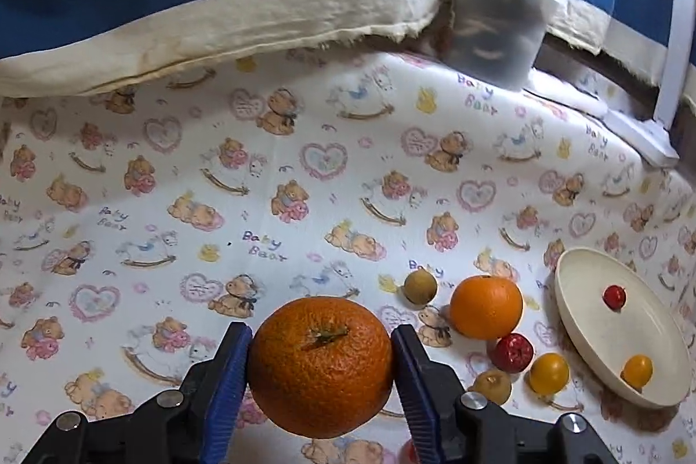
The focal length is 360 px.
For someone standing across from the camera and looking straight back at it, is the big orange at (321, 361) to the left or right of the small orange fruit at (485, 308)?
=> right
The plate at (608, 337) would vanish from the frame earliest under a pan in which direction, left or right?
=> left
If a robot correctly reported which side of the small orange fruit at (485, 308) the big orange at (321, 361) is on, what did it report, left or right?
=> left
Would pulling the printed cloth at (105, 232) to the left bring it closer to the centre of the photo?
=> no
